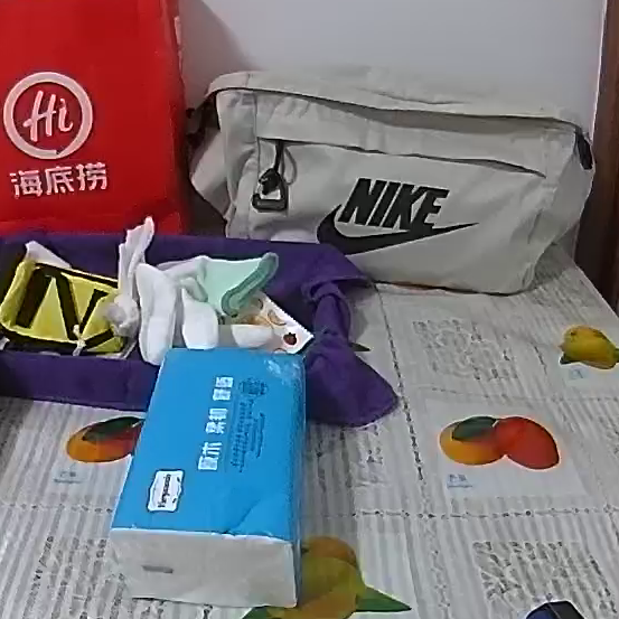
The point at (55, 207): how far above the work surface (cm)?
6.5 centimetres.
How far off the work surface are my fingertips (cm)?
18.6 centimetres.
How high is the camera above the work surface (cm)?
29.3 centimetres.
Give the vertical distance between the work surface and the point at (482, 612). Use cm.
0.0 centimetres.
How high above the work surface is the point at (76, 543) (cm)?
0.0 centimetres.
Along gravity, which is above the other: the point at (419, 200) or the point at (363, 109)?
The point at (363, 109).
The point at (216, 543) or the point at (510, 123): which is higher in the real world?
The point at (510, 123).
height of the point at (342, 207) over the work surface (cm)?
7.6 centimetres.
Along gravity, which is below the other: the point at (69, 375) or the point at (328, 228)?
The point at (69, 375).
